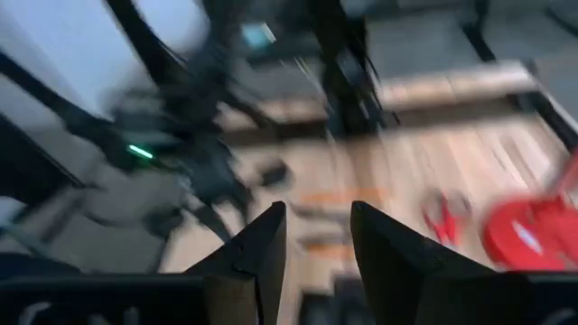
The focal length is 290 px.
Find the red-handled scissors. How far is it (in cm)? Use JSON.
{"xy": [446, 208], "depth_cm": 47.3}
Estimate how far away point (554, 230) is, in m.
0.40
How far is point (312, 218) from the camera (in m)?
0.53
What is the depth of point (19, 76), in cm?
55.0
